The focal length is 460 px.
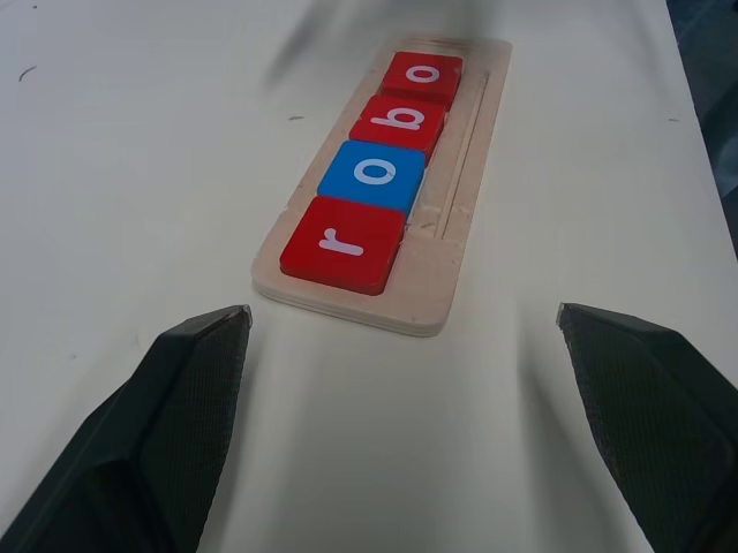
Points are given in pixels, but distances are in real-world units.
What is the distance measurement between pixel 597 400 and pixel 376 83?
0.160 meters

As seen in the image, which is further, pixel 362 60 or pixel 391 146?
pixel 362 60

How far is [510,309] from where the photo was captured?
13.4 centimetres

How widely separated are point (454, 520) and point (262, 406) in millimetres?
53

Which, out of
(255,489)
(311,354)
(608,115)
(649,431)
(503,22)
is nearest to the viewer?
(649,431)

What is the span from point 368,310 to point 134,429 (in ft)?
0.237

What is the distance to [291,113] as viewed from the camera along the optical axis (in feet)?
0.628

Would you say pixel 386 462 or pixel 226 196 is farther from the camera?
pixel 226 196

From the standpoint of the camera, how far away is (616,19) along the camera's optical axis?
0.242 meters

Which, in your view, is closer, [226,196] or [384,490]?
[384,490]

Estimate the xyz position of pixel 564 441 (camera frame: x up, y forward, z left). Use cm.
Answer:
(-4.0, 11.1, -4.8)

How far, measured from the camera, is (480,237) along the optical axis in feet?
0.497

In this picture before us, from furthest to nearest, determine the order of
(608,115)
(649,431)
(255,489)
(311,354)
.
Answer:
1. (608,115)
2. (311,354)
3. (255,489)
4. (649,431)

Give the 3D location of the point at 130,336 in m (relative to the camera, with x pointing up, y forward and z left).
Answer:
(-0.017, 0.127, 0.067)

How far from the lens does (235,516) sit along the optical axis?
10.1cm

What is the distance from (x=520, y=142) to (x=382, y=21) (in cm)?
11.1

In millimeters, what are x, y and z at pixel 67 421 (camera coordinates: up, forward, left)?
(-36, 113, 76)

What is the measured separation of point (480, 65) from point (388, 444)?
17.3 cm

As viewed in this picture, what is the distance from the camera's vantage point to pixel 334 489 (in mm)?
105

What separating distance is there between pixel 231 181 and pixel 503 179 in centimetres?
10.0

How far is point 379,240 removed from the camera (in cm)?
13.2

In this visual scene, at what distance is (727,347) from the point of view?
127mm

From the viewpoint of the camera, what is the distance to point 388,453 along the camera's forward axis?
0.109 m
